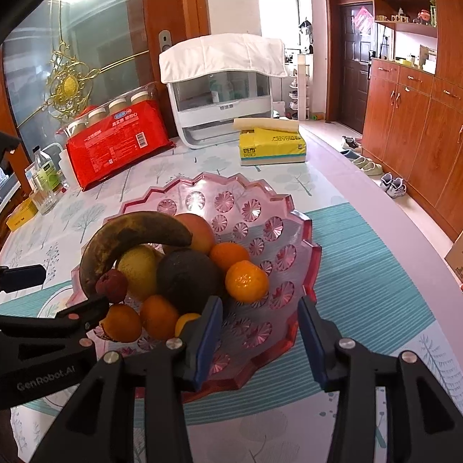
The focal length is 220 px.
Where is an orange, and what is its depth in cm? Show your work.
Pixel: (245, 280)
Endpoints: (229, 268), (263, 296)
Span in the image = √((263 - 229)² + (296 - 268)²) = 44 px
True span ≈ 4.0 cm
Distance from the camera = focal length × true span / span in the image = 220 × 4.0 / 44 = 20.0 cm
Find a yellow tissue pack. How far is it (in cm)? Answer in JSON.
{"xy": [261, 146], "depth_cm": 39.8}
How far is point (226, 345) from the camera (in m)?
0.175
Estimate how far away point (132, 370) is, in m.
0.063
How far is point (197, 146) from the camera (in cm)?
50.7
